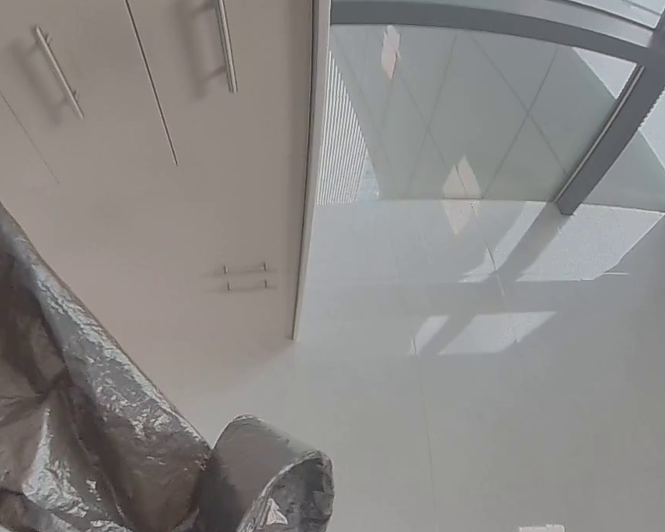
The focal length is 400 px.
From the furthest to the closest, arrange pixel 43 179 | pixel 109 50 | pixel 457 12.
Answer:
pixel 457 12
pixel 43 179
pixel 109 50

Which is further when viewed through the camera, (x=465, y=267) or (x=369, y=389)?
(x=465, y=267)

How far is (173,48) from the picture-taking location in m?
0.481

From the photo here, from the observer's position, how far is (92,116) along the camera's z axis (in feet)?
1.734

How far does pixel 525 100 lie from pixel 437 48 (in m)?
0.378

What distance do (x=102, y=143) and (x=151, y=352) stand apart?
872mm

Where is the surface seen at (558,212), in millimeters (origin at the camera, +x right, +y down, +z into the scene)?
(1028, -263, 1832)

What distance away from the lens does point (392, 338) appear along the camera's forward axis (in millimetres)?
1378

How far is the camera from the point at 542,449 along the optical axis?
1.225 m

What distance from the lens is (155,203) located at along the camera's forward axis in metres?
0.712

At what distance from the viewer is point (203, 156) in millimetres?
646

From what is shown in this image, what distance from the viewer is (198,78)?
0.529 m

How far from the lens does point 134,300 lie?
3.249ft

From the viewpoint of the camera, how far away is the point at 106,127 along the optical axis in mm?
552

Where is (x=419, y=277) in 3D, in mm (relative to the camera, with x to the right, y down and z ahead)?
(320, 38, 1531)

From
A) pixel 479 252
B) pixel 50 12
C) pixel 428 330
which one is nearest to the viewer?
pixel 50 12

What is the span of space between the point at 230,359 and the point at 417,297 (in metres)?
0.697

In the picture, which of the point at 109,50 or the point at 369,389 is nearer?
the point at 109,50

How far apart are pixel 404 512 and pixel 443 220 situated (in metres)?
1.110

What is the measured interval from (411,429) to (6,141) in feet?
4.137

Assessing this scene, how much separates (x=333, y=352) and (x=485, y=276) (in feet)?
2.206

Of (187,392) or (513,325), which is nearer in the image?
(187,392)

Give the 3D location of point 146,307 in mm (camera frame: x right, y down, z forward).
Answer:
(-512, 108, 1037)
